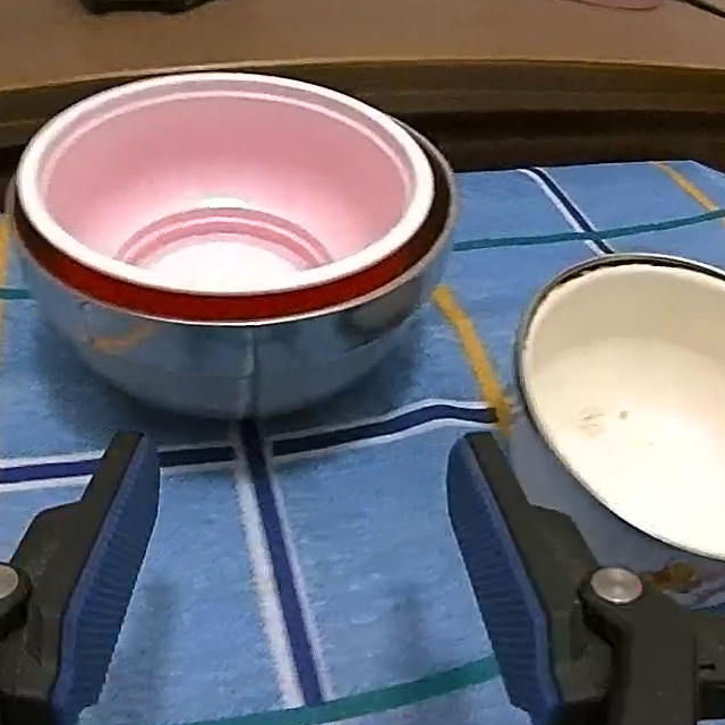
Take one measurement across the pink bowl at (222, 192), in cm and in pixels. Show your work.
True size ≈ 11.4 cm
Edges: (15, 185), (434, 185)
Size in the image = 434 - 15 = 419 px
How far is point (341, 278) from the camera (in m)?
0.155
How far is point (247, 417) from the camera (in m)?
0.181
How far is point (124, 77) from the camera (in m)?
0.279
